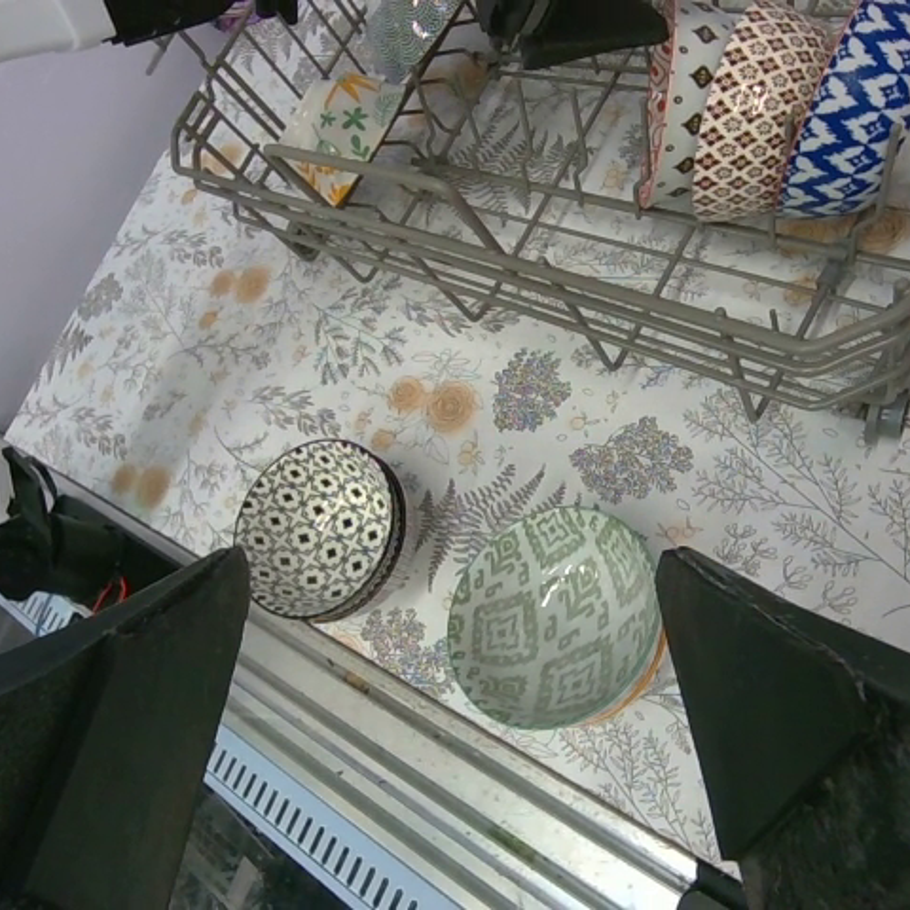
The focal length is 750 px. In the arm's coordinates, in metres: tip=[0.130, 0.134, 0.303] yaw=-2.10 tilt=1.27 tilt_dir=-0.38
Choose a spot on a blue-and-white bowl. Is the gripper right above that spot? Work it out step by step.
Blue-and-white bowl: pixel (893, 48)
Going straight down, the gripper lands at: (705, 675)
Gap right in the picture ≈ 0.131 m
Gap up in the picture ≈ 0.249 m
Picture right, in the arm's axes = (cos(yaw), sin(yaw)) = (cos(-2.10), sin(-2.10)) = (-0.505, -0.863)
Picture up, in the arm's axes = (-sin(yaw), cos(yaw)) = (0.863, -0.505)
Move = gap right · picture right + gap up · picture up = 0.131 · (-0.505, -0.863) + 0.249 · (0.863, -0.505) = (0.149, -0.239) m
Goal = tip + move = (0.130, 0.134) + (0.149, -0.239) = (0.279, -0.105) m
Distance to move = √(0.149² + (-0.239)²) = 0.282 m
Lined up (within 0.02 m)? 0.282 ≥ 0.02, so no
